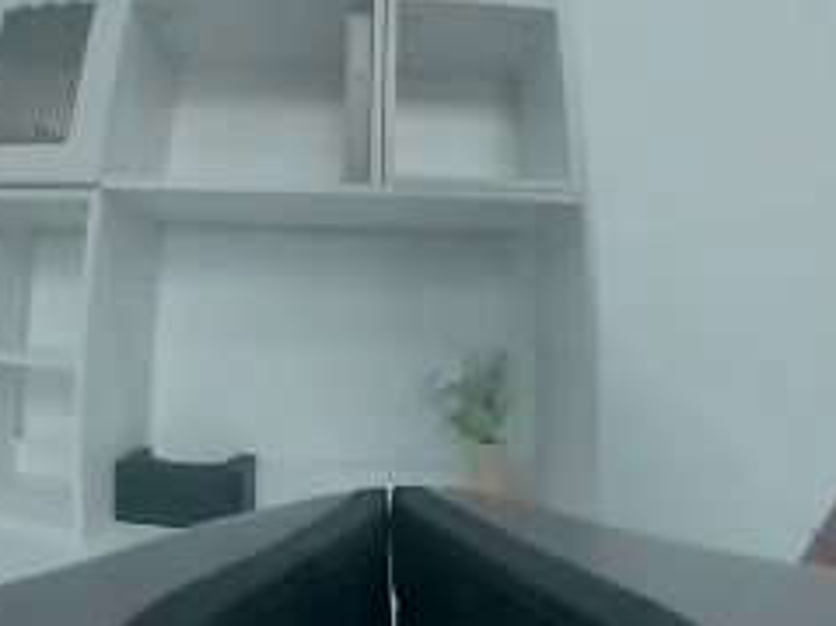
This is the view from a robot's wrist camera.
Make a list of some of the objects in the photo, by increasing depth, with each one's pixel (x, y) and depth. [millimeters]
1. black storage box: [148, 487]; 729 mm
2. green potted plant: [473, 396]; 811 mm

